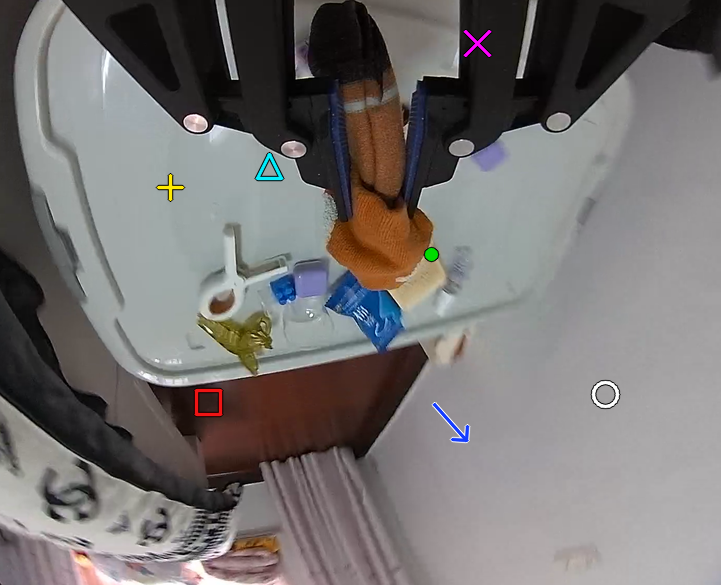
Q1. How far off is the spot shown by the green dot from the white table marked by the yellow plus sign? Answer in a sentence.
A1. Taking depth into account, the white table marked by the yellow plus sign and the spot shown by the green dot are 25.1 centimetres apart.

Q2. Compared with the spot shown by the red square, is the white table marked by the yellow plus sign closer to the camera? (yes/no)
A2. yes

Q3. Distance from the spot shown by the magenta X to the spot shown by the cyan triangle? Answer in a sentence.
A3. The spot shown by the magenta X lies at a distance from the spot shown by the cyan triangle of about 20.0 centimetres.

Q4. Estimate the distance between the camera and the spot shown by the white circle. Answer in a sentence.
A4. The camera sees the spot shown by the white circle at a depth of 51.8 centimetres.

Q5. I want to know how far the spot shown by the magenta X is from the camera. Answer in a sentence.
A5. The z-distance from the camera to the spot shown by the magenta X is 4.1 centimetres.

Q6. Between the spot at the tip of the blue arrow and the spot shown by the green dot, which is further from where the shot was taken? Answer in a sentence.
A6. Seen from the camera, of the spot shown by the green dot and the spot at the tip of the blue arrow the further one is the spot at the tip of the blue arrow.

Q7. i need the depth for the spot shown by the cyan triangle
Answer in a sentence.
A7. The spot shown by the cyan triangle has a depth from the camera of 21.5 centimetres.

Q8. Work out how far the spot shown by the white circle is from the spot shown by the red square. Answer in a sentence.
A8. The 3D distance between the spot shown by the white circle and the spot shown by the red square comes to 126.6 centimetres.

